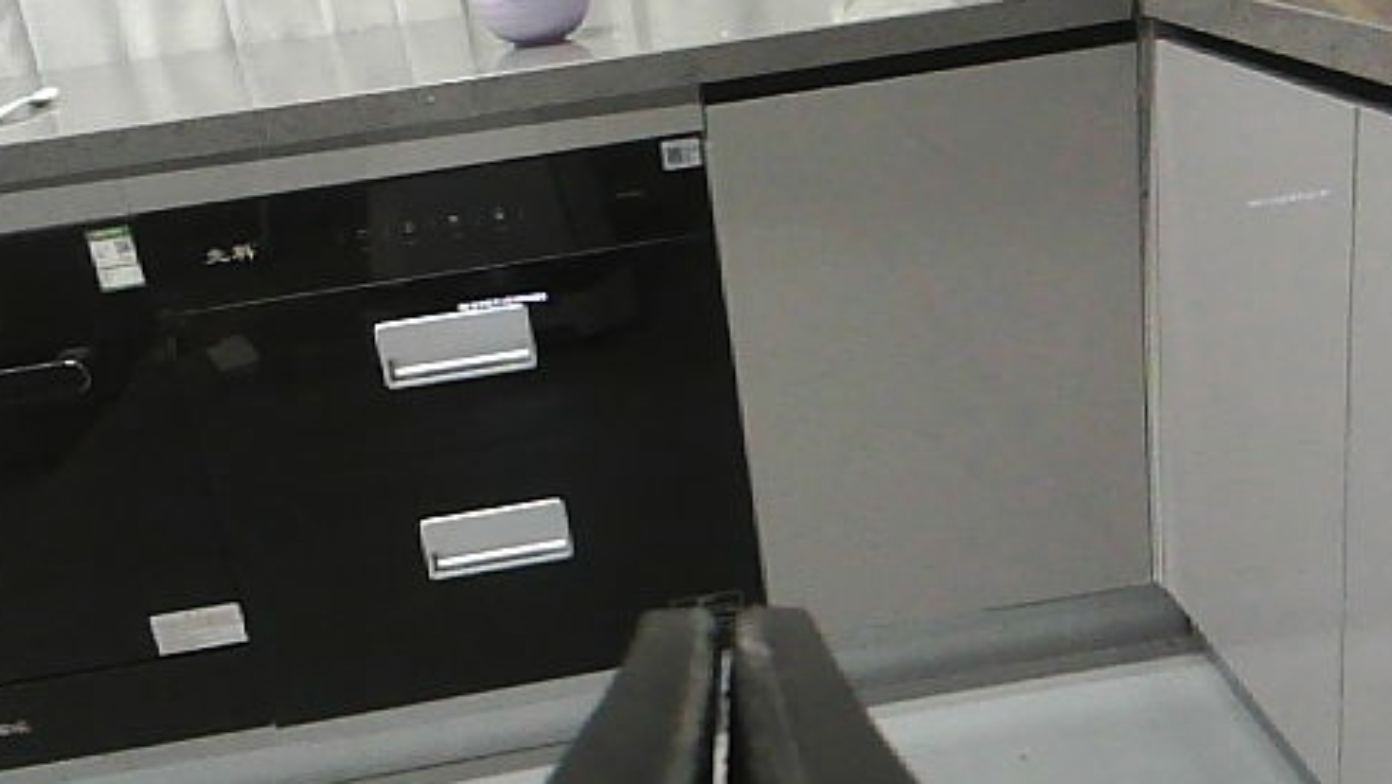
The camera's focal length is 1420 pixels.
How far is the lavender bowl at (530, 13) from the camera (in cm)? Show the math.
True size ≈ 11.7 cm
Edges: (479, 18), (587, 8)
Size in the image = √((587 - 479)² + (18 - 8)²) = 108 px
Depth = focal length × true size / size in the image = 1420 × 11.7 / 108 = 153.8 cm
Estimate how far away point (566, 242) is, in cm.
149.6
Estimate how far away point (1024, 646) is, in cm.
173.4
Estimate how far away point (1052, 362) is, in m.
1.586
